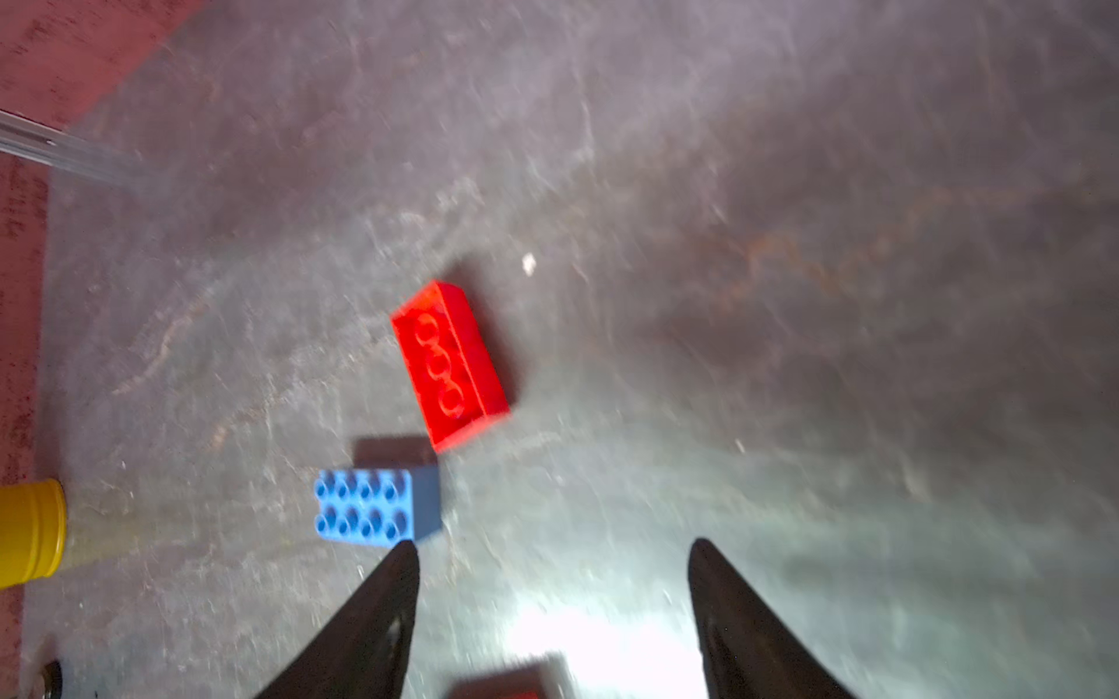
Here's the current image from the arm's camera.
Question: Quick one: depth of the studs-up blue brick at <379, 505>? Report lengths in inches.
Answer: 7.4

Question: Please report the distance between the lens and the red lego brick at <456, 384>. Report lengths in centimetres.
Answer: 16.9

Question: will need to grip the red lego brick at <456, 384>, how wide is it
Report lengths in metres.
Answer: 0.037

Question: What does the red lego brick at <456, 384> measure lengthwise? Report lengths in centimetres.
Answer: 6.5

